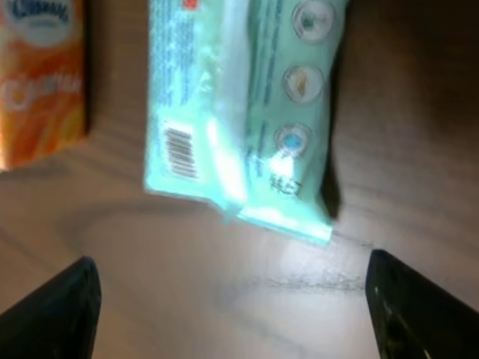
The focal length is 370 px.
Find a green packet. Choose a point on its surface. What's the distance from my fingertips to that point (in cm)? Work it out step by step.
Where the fingertips would meet: pixel (225, 287), depth ≈ 9.5 cm
Green packet: pixel (248, 1), depth ≈ 11.4 cm
Forward = object depth - fingertip depth = 11.4 - 9.5 = 1.9 cm
Right of the fingertips ≈ 0.7 cm
Down from the fingertips ≈ -8.1 cm
Total distance = sqrt(forward^2 + right^2 + down^2) = sqrt(1.9^2 + 0.7^2 + (-8.1)^2) = 8.3 cm
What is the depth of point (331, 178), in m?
0.146
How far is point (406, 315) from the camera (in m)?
0.071
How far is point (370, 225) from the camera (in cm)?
14.5
